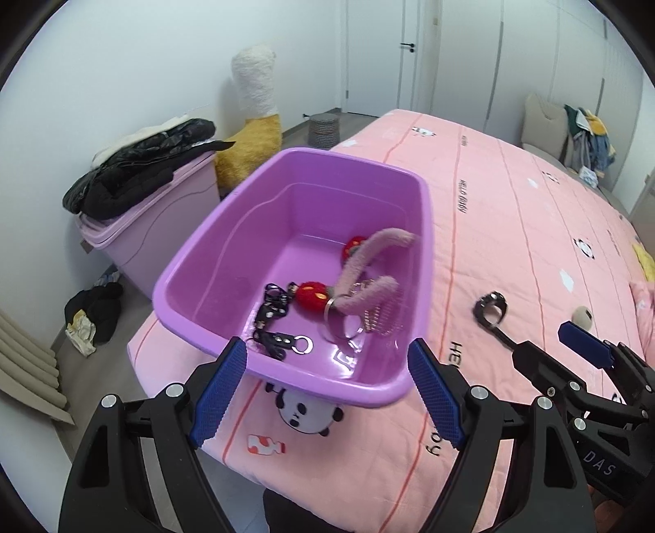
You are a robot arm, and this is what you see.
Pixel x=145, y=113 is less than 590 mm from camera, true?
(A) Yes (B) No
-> B
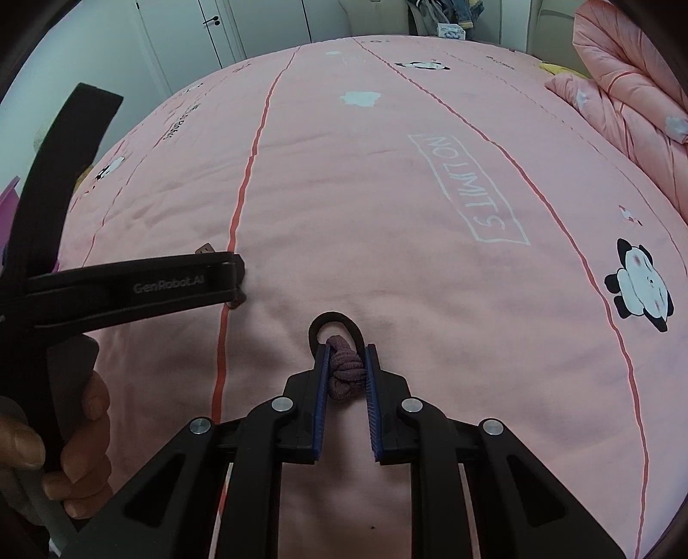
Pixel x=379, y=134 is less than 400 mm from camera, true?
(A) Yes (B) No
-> A
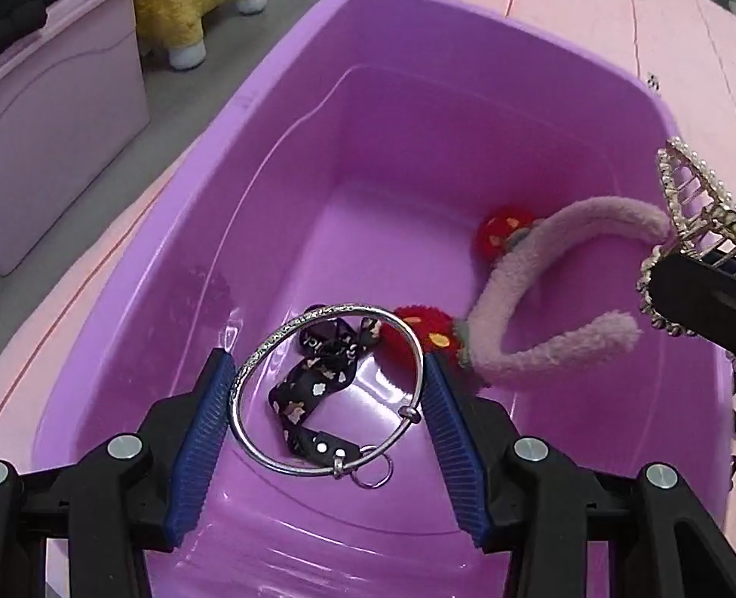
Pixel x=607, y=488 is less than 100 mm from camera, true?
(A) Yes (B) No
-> A
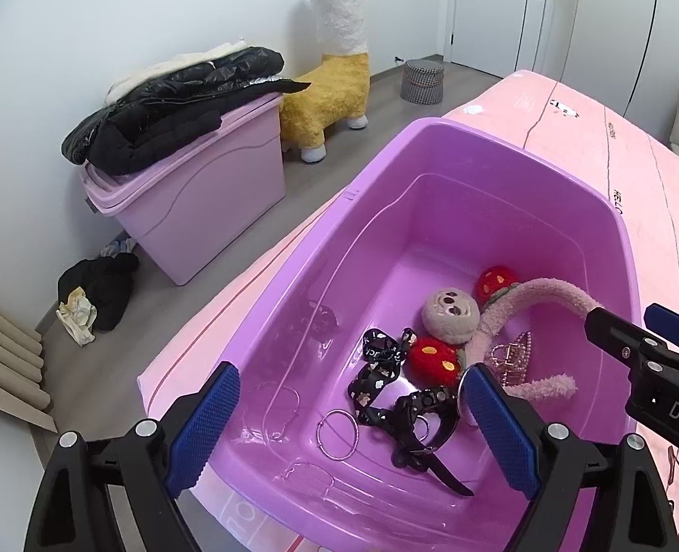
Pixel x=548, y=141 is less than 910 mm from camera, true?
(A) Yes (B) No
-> A
